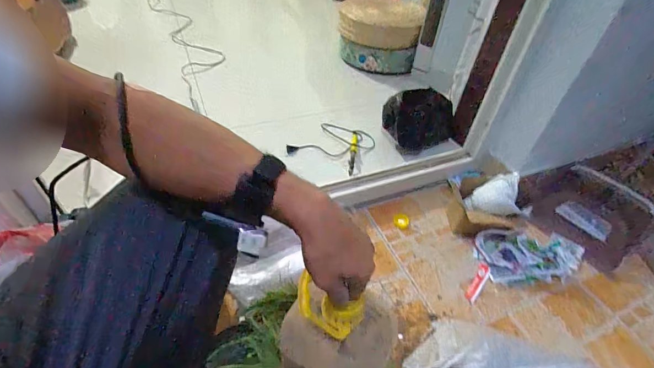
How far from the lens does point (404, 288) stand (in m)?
0.796

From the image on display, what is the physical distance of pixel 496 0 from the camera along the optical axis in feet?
3.082

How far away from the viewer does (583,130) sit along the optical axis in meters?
0.925

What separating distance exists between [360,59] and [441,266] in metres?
0.968

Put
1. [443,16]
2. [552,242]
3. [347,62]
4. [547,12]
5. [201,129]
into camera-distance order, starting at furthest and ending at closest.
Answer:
1. [347,62]
2. [443,16]
3. [552,242]
4. [547,12]
5. [201,129]

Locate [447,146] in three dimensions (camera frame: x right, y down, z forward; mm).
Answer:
(386, -120, 1070)

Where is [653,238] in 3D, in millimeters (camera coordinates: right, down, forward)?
(830, 138, 850)

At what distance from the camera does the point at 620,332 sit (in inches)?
28.25

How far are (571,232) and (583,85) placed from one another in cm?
38.1

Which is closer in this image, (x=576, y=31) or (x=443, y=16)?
(x=576, y=31)

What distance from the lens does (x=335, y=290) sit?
358 millimetres

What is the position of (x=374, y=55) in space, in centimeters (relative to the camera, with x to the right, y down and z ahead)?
(20.2, -53.8, 140.9)

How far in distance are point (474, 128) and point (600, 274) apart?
19.25 inches

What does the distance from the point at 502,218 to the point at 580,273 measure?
0.221 m

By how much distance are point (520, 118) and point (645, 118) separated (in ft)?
0.963

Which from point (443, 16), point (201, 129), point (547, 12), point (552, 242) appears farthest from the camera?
point (443, 16)

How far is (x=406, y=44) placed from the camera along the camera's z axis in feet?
4.397

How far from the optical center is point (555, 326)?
0.725 meters

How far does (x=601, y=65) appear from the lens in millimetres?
802

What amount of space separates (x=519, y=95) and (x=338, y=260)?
0.828 meters

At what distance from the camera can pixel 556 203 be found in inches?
37.08

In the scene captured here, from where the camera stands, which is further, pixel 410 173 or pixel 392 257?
pixel 410 173

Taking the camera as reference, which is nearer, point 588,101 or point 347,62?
point 588,101
